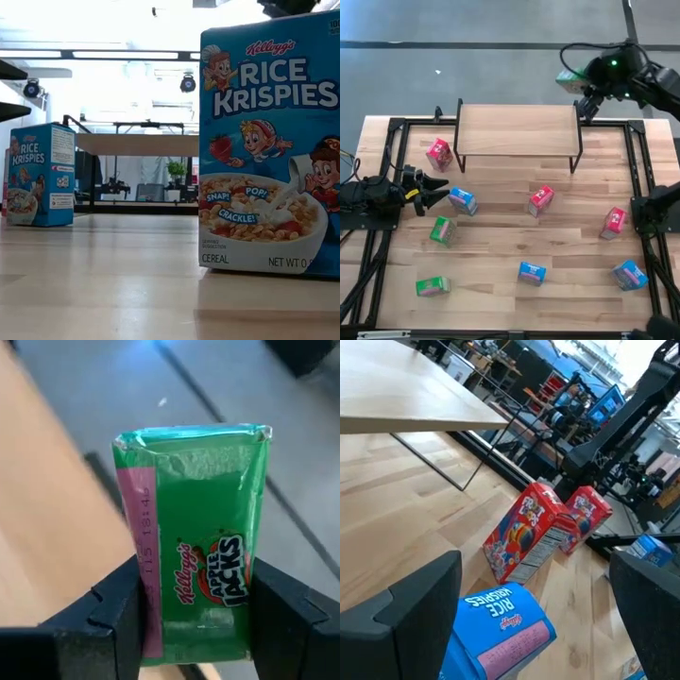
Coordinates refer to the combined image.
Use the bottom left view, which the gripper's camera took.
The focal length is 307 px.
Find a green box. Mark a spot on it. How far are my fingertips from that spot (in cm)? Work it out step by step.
Where the fingertips would meet: pixel (195, 562), depth ≈ 10.9 cm
Green box: pixel (194, 537), depth ≈ 7.9 cm
Ahead = object depth − fingertip depth = 7.9 − 10.9 = -3.0 cm
Right of the fingertips ≈ -0.3 cm
Down from the fingertips ≈ -1.1 cm
Straight-line distance = √(ahead² + right² + down²) = √((-3.0)² + (-0.3)² + (-1.1)²) = 3.2 cm
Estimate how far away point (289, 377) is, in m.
2.410
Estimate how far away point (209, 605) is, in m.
0.083
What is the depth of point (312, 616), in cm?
6.1
